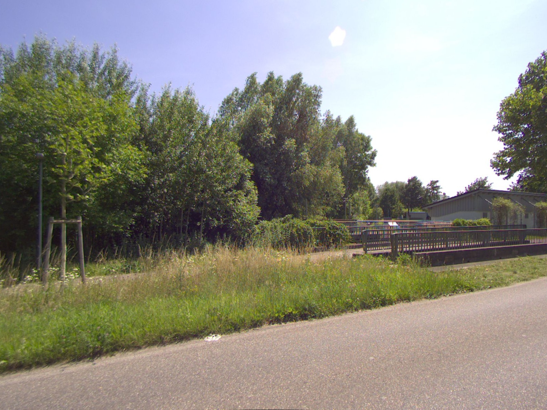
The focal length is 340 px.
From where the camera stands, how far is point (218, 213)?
58.5 feet

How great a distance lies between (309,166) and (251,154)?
5397mm

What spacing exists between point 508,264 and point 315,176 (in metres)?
19.4

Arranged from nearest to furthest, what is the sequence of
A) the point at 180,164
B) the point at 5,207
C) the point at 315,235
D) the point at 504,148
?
the point at 5,207
the point at 180,164
the point at 315,235
the point at 504,148

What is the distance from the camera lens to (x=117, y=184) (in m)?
14.5

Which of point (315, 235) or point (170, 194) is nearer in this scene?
point (170, 194)

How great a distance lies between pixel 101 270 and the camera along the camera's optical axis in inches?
509

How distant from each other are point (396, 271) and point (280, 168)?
26377mm

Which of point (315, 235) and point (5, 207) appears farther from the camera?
point (315, 235)

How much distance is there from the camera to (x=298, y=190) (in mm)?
30214

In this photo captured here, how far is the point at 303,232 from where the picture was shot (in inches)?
716

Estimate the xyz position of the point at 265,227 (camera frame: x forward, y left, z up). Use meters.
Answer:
(21.14, 0.52, -1.34)

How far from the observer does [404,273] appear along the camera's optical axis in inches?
296

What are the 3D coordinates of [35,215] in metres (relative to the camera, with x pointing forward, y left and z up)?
(13.93, 9.92, -0.43)

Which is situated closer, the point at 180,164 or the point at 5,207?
the point at 5,207

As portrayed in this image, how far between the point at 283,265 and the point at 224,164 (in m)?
11.1

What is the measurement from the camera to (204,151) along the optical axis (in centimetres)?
1672

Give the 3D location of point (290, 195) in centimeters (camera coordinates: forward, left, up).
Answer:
(3073, -149, 80)

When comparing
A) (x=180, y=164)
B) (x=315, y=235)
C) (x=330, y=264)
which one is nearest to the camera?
(x=330, y=264)

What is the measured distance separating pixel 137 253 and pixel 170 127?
6137 millimetres

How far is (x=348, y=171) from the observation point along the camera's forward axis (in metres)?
47.6

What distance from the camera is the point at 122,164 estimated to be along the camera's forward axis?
14184 mm

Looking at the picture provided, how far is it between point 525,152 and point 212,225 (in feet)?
79.1
